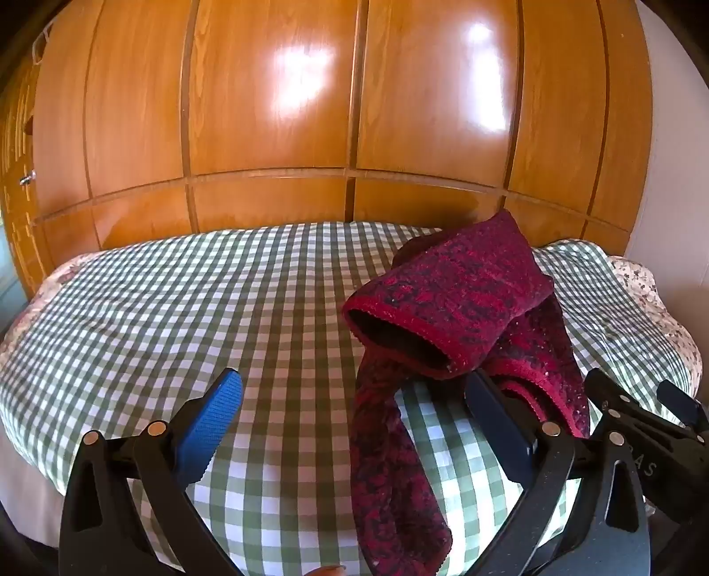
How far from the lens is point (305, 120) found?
1.577ft

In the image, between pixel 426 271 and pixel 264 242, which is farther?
pixel 264 242

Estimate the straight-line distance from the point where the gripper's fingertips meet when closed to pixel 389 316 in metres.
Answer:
0.042

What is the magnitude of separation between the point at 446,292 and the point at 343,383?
0.141 metres

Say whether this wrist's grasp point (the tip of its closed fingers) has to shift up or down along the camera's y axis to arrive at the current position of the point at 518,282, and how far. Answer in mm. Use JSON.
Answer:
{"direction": "up", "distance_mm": 46}

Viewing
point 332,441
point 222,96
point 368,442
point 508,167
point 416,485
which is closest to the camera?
point 368,442

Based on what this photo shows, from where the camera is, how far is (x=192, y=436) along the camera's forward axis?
2.45 inches

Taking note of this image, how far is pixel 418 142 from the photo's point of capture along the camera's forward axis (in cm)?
52.2

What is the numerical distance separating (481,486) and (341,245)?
442mm

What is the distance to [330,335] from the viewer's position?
1.045 ft

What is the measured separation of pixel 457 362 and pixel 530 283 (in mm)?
187

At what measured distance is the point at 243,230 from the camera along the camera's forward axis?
55.3cm

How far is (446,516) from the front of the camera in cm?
15.1

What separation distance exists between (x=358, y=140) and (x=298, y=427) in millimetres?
540

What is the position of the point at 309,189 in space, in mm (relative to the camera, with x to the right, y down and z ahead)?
(-94, -231, 566)

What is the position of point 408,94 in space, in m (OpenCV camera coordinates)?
(0.121, -0.427, 0.459)

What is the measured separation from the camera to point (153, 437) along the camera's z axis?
0.055 metres

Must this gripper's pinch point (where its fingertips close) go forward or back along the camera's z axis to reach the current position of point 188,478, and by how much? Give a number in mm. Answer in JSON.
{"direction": "back", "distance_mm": 76}

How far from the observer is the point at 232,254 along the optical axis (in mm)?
466

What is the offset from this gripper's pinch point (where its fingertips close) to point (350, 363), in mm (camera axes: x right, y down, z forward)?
(-1, 39, 154)

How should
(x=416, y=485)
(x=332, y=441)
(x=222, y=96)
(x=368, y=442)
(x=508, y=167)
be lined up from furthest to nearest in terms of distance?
(x=508, y=167), (x=222, y=96), (x=332, y=441), (x=416, y=485), (x=368, y=442)

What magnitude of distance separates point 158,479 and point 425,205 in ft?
2.156

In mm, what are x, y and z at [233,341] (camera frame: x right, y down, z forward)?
(-139, 56, 297)

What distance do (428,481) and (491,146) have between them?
0.676 m

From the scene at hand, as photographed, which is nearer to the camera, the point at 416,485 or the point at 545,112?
the point at 416,485

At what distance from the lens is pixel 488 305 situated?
184mm

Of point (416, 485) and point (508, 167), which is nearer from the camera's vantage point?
point (416, 485)
